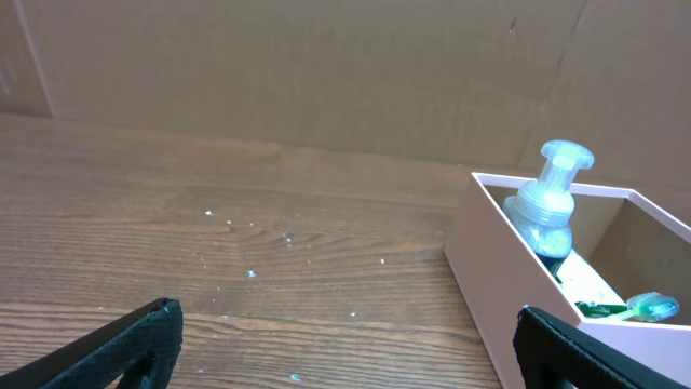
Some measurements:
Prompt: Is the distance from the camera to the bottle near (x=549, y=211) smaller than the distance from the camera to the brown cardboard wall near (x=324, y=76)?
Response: yes

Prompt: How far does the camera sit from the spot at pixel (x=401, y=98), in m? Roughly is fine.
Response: 0.58 meters, roughly.

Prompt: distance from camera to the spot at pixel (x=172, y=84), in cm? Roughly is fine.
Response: It's 55 centimeters away.

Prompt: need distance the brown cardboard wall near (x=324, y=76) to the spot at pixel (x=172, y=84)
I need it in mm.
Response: Best guess: 242 millimeters.

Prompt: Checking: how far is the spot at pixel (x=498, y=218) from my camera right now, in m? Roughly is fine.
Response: I'd say 0.29 meters.

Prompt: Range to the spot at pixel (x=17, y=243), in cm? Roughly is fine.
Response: Its depth is about 33 centimeters.

